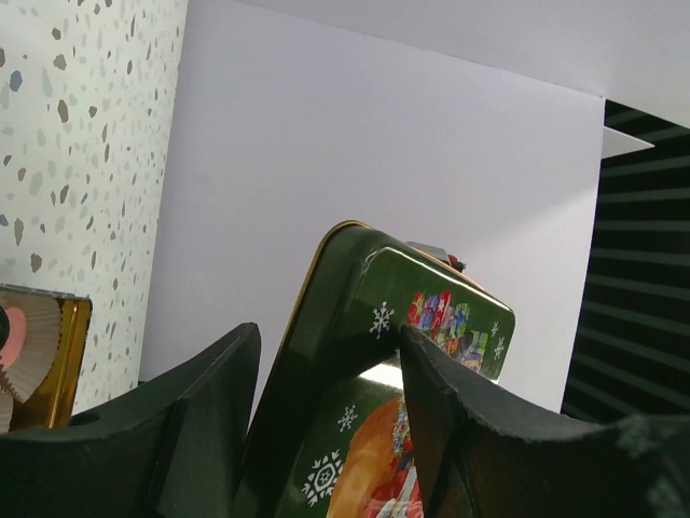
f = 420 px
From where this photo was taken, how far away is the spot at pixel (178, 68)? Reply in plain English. About 76.2cm from the camera.
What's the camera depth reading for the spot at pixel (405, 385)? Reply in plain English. It's roughly 13.1cm from the lens.
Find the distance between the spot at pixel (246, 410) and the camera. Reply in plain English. Roughly 12.7cm.
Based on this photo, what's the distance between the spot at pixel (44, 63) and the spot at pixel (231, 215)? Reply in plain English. I'd say 49.7cm.
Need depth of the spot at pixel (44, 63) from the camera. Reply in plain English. About 31.0cm from the camera.
